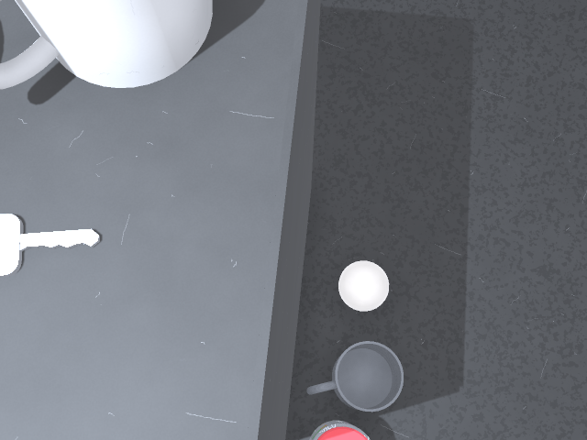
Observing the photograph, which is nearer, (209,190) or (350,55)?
(209,190)

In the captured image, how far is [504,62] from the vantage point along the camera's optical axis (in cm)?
97.4

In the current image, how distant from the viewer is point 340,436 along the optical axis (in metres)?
0.700

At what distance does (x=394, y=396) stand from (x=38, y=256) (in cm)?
59.1

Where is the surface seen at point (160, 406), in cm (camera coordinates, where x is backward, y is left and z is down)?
(-23.9, 5.1, 7.2)

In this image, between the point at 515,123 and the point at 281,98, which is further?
the point at 515,123

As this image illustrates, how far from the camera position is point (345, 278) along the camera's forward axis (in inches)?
32.55

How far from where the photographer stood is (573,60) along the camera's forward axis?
974 mm

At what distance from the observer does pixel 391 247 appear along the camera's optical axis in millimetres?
894

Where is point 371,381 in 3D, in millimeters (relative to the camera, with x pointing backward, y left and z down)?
(-839, -106, 219)

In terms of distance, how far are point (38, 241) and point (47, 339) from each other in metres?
0.040

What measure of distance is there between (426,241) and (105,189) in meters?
0.689

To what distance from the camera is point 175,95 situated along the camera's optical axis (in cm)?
27.5

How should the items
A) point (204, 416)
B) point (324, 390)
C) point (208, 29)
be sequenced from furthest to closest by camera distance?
point (324, 390) → point (208, 29) → point (204, 416)

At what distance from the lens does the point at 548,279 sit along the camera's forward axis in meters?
0.879

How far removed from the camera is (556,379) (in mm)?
841

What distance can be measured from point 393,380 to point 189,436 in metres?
0.627
